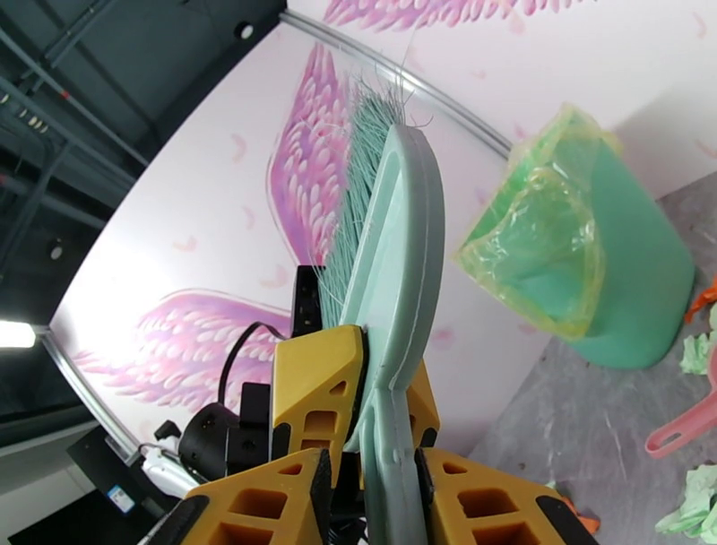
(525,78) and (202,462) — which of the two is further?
(525,78)

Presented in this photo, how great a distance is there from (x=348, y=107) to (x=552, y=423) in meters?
0.73

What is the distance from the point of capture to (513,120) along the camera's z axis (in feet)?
2.22

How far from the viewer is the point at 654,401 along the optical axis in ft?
0.96

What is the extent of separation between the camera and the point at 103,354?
2.309 feet

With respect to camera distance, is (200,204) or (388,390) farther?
(200,204)

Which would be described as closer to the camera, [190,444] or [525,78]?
[190,444]

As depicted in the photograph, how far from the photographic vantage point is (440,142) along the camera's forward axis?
76.2cm

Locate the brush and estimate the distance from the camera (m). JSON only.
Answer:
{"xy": [399, 233], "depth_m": 0.088}

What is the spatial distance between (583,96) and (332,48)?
590 millimetres

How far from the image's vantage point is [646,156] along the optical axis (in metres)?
0.48

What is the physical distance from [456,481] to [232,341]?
2.338 ft

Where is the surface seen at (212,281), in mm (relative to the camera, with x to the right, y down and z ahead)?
(-317, 17, 728)

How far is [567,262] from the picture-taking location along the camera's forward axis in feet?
1.01

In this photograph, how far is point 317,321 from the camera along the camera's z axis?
0.21 m

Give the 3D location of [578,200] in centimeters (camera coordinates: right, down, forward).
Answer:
(18.4, -6.4, 28.8)

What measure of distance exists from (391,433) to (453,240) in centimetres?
69.0

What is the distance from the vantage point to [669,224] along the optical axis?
1.086 feet
